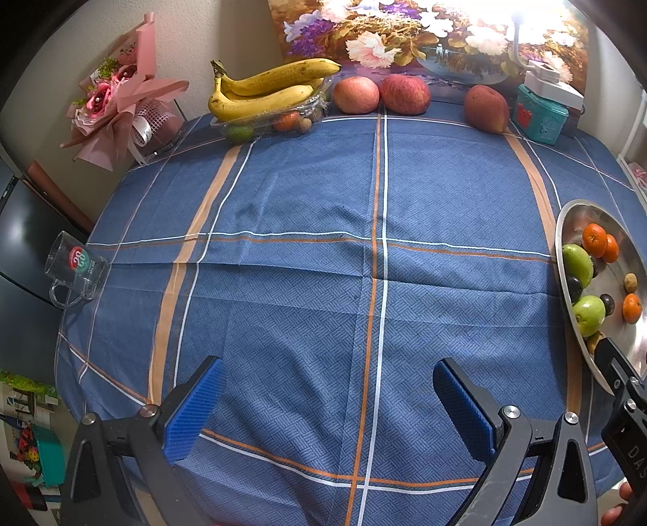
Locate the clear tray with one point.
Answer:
(259, 123)

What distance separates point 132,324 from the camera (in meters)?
0.246

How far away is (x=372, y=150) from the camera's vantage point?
0.902 feet

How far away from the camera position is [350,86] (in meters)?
0.281

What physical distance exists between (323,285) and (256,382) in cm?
10.3

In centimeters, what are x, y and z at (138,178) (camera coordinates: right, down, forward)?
(-43.3, -24.3, 40.9)

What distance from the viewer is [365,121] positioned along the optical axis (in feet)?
1.003

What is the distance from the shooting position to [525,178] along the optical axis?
21.8 centimetres

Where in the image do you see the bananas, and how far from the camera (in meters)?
[263,91], 0.292 meters

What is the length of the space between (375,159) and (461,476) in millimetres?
335

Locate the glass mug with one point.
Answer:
(77,268)

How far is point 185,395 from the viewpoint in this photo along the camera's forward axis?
0.243 ft

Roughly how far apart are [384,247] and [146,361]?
289mm

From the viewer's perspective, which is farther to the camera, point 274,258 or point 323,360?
point 274,258

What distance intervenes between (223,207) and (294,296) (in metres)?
0.162

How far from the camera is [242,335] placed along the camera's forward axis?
21.4 centimetres

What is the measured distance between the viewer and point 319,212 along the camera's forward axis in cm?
24.9

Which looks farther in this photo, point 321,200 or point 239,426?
point 321,200

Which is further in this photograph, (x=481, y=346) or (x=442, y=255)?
(x=442, y=255)

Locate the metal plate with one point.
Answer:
[563, 259]

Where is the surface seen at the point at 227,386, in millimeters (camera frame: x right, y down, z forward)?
(-89, 92, 197)
